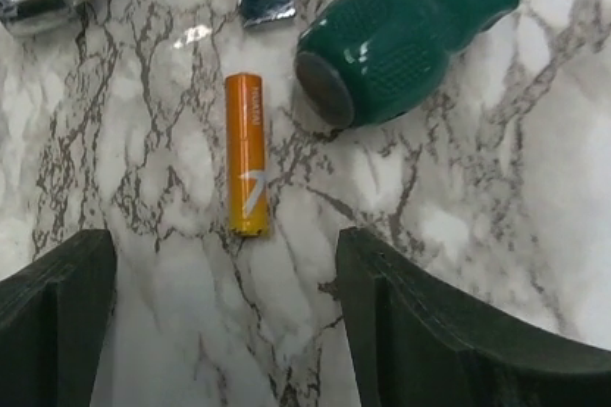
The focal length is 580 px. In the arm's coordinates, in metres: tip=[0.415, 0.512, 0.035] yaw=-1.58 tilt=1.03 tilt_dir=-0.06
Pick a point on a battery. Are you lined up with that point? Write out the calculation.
Battery: pixel (247, 153)
Spot straight below the gripper: (223, 243)
Offset right in the picture ≈ 0.006 m
Offset up in the picture ≈ 0.023 m
Picture right, in the arm's axes = (cos(yaw), sin(yaw)) = (cos(-1.58), sin(-1.58)) = (-0.009, -1.000)
Picture up, in the arm's axes = (-sin(yaw), cos(yaw)) = (1.000, -0.009)
Move = offset right × picture right + offset up × picture up = 0.006 × (-0.009, -1.000) + 0.023 × (1.000, -0.009) = (0.023, -0.006) m
Goal = tip + move = (0.415, 0.512) + (0.023, -0.006) = (0.438, 0.506) m
Length of the move = √(0.023² + (-0.006)²) = 0.024 m
Lined up (within 0.02 m)? 0.024 ≥ 0.02, so no
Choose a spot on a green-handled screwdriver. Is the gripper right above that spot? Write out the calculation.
Green-handled screwdriver: pixel (406, 30)
Spot straight below the gripper: (223, 243)
Offset right in the picture ≈ 0.042 m
Offset up in the picture ≈ 0.047 m
Picture right, in the arm's axes = (cos(yaw), sin(yaw)) = (cos(-1.58), sin(-1.58)) = (-0.009, -1.000)
Picture up, in the arm's axes = (-sin(yaw), cos(yaw)) = (1.000, -0.009)
Move = offset right × picture right + offset up × picture up = 0.042 × (-0.009, -1.000) + 0.047 × (1.000, -0.009) = (0.047, -0.042) m
Goal = tip + move = (0.415, 0.512) + (0.047, -0.042) = (0.462, 0.470) m
Length of the move = √(0.047² + (-0.042)²) = 0.063 m
Lined up (within 0.02 m)? 0.063 ≥ 0.02, so no
